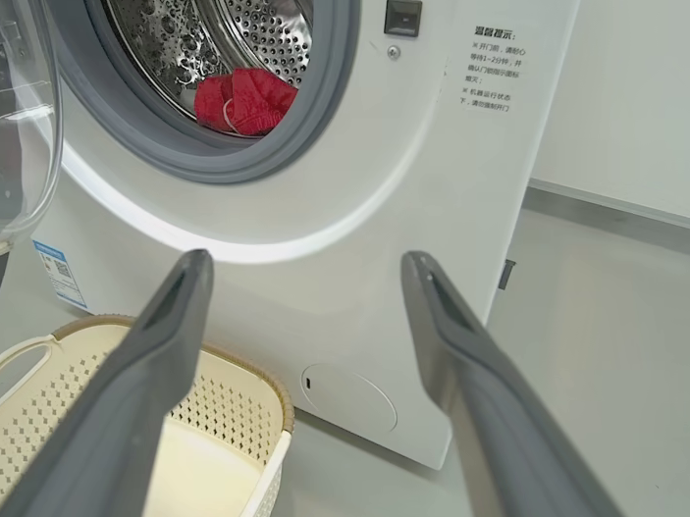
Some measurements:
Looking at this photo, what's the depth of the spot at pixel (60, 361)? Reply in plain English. About 48.0 cm from the camera.
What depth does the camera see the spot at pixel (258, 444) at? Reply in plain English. Maybe 51.0 cm.
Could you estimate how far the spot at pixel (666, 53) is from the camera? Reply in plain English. Its depth is about 70.2 cm.
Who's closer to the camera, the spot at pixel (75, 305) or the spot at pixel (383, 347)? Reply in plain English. Going with the spot at pixel (383, 347).
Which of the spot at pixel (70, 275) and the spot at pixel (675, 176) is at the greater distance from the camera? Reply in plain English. the spot at pixel (675, 176)
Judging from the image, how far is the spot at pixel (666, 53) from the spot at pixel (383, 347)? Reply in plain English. I get 61.9 cm.
